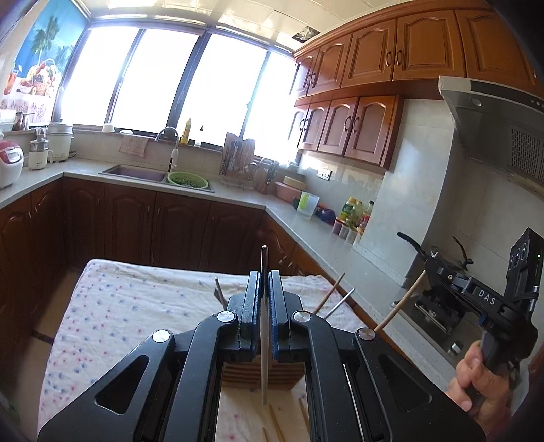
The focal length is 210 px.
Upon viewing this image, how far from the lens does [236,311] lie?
0.285 ft

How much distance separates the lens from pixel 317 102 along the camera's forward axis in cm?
144.1

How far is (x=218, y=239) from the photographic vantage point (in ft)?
4.57

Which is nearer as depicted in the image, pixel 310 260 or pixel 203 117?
pixel 310 260

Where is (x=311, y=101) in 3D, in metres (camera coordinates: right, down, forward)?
(0.411, -0.993, 1.481)

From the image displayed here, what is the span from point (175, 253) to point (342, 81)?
1.57 meters

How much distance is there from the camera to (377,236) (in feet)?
3.04

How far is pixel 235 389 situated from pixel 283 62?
2.43 metres

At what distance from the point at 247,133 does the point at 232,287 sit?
5.558ft

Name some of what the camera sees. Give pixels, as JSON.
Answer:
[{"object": "thin metal chopstick", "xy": [264, 340]}]

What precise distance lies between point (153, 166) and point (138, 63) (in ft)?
3.56

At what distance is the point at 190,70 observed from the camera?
1.47 metres

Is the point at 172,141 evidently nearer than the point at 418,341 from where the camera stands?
No

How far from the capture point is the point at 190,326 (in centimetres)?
38.9

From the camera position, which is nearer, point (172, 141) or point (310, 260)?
point (310, 260)

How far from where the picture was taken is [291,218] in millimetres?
1283

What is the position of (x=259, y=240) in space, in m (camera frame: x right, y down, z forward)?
(-0.014, 0.119, 1.412)

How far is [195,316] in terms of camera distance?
0.42 metres
